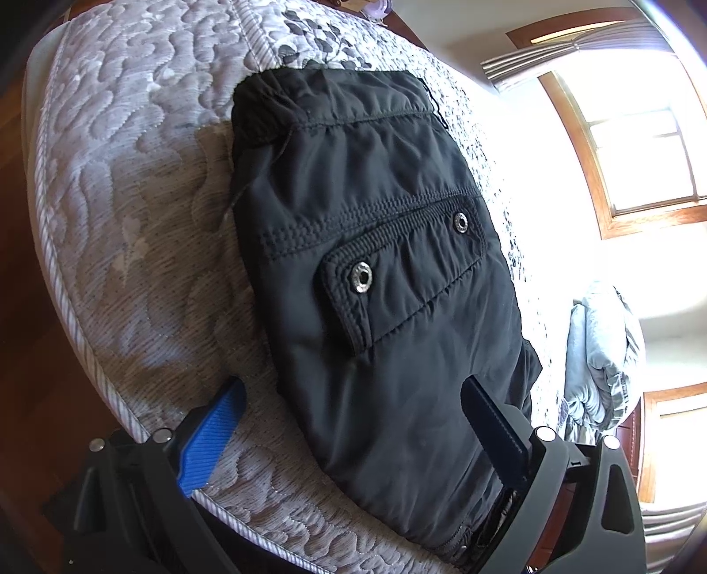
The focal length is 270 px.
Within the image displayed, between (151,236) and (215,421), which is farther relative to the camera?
(151,236)

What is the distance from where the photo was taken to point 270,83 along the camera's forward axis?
10.2 cm

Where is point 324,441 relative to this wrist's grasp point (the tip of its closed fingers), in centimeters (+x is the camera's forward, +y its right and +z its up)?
(0.5, -1.5, -4.3)

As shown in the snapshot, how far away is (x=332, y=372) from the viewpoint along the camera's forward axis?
5.53 inches

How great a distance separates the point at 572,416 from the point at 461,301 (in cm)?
146.5

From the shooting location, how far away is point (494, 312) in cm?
24.6

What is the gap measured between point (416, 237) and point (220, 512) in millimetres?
236

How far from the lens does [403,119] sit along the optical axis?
169mm

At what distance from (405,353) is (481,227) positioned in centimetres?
13.3

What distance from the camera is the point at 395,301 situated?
162 mm

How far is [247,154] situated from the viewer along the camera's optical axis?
10.4cm

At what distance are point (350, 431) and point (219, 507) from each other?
112 millimetres

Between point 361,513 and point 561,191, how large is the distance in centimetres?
226.6

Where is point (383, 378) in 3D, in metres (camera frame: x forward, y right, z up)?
(0.158, 0.018, -0.047)

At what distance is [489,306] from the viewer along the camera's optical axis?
0.238 m

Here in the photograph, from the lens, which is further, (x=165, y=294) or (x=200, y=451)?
(x=165, y=294)

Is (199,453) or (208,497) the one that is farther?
(208,497)

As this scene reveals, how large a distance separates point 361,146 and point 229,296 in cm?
12.2

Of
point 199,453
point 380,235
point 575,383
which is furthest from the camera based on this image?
point 575,383

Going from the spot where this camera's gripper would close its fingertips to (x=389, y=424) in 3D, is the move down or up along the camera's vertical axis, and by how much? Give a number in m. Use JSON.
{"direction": "down", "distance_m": 0.045}

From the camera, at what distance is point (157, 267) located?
124 mm

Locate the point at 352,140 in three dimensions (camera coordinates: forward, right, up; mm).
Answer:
(140, 0, 95)

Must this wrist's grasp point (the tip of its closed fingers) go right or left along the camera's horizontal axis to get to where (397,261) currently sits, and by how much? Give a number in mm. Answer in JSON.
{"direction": "right", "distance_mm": 27}

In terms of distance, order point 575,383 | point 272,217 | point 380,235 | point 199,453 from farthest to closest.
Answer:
point 575,383 → point 380,235 → point 272,217 → point 199,453

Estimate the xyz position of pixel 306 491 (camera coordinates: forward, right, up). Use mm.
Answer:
(171, -36, -148)

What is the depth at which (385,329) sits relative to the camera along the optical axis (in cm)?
15.8

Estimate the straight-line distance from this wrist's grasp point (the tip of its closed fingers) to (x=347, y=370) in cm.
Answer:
1.5
